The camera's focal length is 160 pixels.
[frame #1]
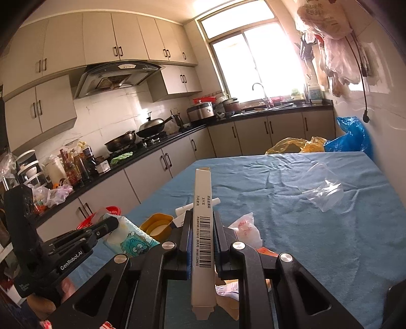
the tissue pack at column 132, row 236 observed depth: 7.4 inches.
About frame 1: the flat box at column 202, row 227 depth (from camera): 3.9 inches.
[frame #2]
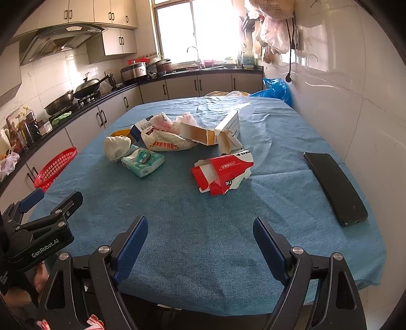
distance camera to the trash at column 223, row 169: 8.4 inches.
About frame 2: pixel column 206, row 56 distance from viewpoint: 67.9 inches.
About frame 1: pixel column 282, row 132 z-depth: 53.0 inches.
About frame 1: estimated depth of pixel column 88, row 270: 8.7 inches.
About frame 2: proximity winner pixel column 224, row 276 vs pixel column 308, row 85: Pixel column 224, row 276.
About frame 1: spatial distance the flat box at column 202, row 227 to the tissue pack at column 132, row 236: 5.4 inches.
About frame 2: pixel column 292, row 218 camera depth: 6.8 inches.
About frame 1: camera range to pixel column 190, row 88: 76.8 inches.
